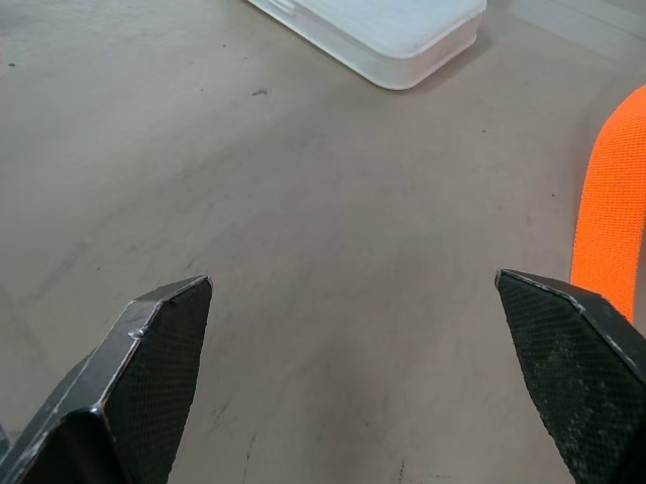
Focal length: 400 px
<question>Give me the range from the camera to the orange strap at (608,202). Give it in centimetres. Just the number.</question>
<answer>16</answer>
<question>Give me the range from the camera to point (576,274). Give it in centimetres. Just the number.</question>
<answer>16</answer>
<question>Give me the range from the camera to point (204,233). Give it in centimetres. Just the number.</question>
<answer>16</answer>
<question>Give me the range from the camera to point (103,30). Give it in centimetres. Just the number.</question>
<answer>23</answer>
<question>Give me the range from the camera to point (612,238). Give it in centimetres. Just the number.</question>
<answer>16</answer>
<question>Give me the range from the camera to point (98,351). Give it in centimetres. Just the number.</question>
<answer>7</answer>
